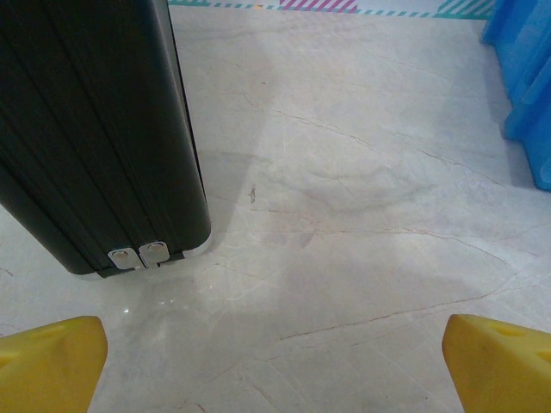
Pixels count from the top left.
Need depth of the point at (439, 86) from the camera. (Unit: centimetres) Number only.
26.6
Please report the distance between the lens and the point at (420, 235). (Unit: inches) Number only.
7.0
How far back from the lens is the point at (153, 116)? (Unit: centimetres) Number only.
9.8
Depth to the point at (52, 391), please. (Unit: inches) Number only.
2.8
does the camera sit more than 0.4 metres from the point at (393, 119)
No.
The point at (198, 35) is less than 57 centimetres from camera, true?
Yes.
